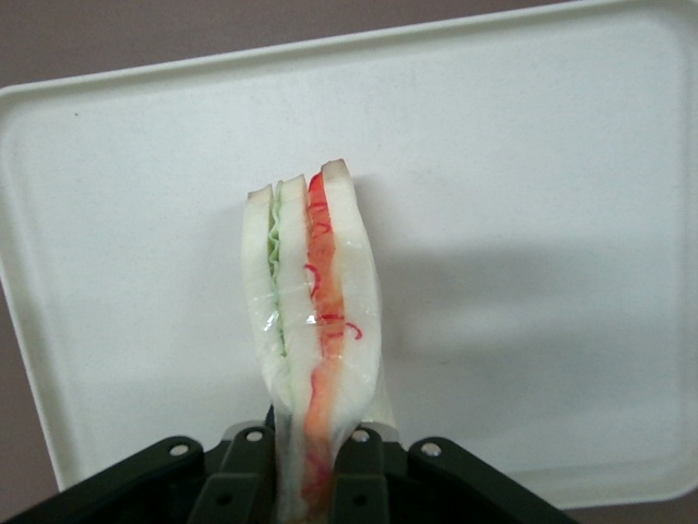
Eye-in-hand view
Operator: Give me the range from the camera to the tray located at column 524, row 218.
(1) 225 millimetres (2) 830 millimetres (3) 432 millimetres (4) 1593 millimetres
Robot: (1) 225 millimetres
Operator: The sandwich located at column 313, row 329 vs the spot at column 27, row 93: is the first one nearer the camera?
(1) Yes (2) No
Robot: (1) Yes
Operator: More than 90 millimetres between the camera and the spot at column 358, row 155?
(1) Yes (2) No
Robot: (1) Yes
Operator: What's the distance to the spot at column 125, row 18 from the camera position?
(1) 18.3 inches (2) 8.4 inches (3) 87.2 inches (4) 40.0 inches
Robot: (2) 8.4 inches
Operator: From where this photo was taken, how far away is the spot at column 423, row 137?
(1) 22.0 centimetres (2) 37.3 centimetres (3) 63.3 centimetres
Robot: (1) 22.0 centimetres
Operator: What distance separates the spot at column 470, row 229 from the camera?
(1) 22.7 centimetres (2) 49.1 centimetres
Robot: (1) 22.7 centimetres
